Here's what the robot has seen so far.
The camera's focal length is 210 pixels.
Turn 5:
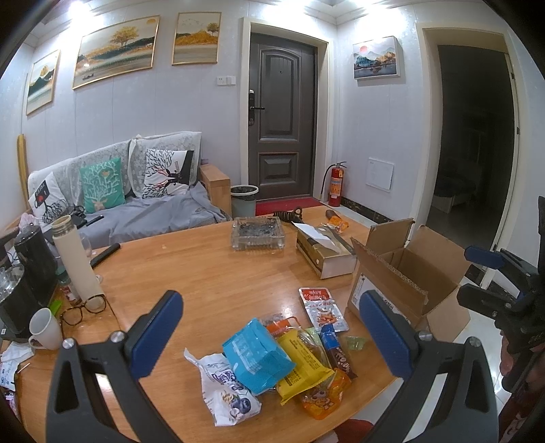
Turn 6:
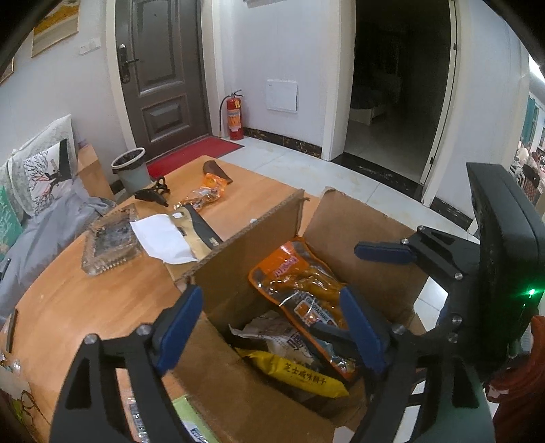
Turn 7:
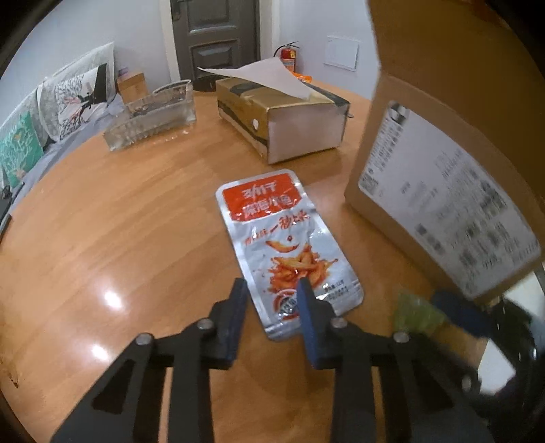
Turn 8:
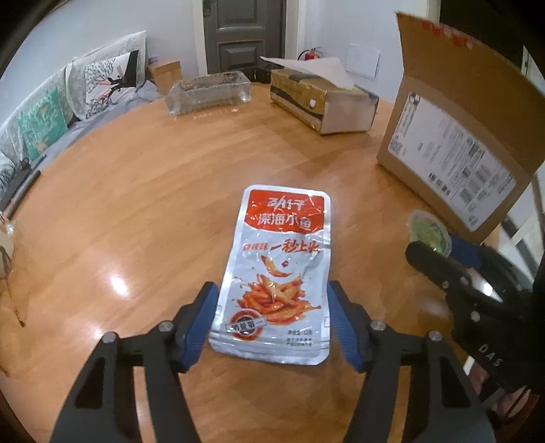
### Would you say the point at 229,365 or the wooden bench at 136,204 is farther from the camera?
That's the wooden bench at 136,204.

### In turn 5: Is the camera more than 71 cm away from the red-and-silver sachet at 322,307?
No

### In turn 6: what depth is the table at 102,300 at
The table at 102,300 sits about 28 cm away.

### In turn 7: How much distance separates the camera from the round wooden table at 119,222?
Roughly 16 cm.

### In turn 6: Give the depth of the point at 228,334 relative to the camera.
Approximately 21 cm.

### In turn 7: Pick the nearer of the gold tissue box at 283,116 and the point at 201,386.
Closer: the point at 201,386

